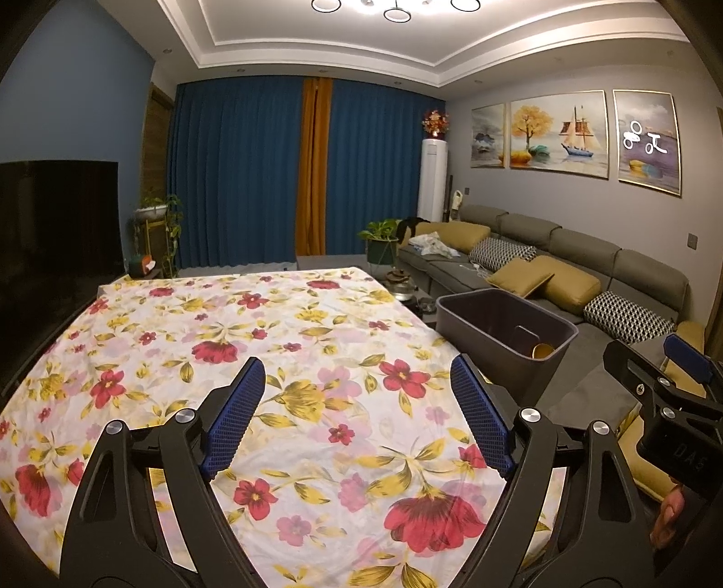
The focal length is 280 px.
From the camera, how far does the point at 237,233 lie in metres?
3.061

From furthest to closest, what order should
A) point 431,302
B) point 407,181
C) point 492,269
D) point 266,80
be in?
1. point 407,181
2. point 266,80
3. point 492,269
4. point 431,302

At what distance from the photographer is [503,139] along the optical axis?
7.849 ft

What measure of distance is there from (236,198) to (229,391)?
3.390 m

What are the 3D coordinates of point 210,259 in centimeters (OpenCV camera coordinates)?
(-186.7, -42.4, 305.2)

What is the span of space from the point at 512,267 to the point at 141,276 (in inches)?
107.65

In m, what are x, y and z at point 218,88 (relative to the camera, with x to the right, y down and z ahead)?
(-1.733, -2.478, 2.328)

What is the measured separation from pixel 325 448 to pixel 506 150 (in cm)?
316.9

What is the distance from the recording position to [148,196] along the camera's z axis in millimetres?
1901

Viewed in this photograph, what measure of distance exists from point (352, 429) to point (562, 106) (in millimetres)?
2894

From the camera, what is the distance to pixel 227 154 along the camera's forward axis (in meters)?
2.701

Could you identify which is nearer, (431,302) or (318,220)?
(431,302)

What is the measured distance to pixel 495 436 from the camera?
71 mm

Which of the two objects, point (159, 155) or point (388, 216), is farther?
point (388, 216)

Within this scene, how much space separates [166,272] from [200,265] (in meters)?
1.098

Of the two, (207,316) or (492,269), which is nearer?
(207,316)

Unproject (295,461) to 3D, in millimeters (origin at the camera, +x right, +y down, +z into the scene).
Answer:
(-63, 162, 227)

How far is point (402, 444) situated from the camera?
0.258 meters

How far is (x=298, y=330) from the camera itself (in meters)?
0.469

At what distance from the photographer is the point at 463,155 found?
10.213 feet

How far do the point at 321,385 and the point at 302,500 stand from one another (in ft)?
0.546

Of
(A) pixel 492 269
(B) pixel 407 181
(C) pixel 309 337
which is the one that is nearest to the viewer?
(C) pixel 309 337

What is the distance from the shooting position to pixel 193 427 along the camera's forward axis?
6.3 centimetres
